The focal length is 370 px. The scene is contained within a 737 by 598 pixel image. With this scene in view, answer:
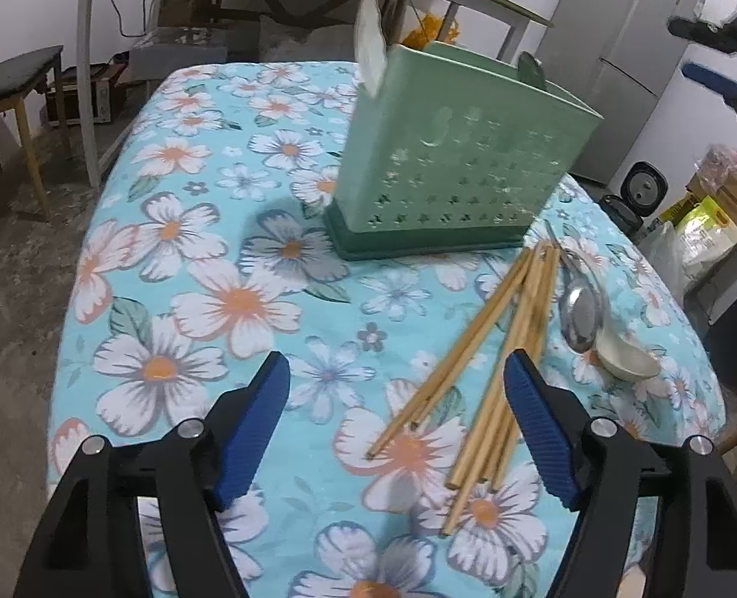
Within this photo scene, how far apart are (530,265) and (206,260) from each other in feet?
0.802

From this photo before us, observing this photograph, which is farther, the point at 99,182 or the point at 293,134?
the point at 99,182

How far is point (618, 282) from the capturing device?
0.314 m

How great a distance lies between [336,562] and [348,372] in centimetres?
9.6

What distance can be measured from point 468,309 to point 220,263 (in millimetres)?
160

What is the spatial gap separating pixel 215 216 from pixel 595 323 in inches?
11.45

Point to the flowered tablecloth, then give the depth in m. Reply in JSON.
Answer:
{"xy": [206, 303], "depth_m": 0.184}

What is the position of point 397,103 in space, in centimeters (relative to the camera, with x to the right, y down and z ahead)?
(1.4, -9.9, 16.7)

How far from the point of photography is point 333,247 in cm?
24.5

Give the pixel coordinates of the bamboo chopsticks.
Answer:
(512,345)

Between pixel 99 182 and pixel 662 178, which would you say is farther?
pixel 662 178

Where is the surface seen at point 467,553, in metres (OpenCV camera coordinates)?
(0.042, 0.120, 0.136)

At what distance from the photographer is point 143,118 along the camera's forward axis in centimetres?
28.9

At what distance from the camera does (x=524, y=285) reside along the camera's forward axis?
0.264 meters

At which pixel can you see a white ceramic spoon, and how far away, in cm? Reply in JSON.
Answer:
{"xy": [628, 359], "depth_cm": 24.0}

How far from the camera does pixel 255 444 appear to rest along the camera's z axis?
0.281 feet

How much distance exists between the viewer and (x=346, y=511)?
140 mm

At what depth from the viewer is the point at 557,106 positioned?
7.71 inches

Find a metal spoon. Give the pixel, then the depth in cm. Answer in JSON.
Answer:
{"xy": [581, 315], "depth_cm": 25.5}

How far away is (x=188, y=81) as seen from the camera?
357 mm

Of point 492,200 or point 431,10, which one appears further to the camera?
point 431,10
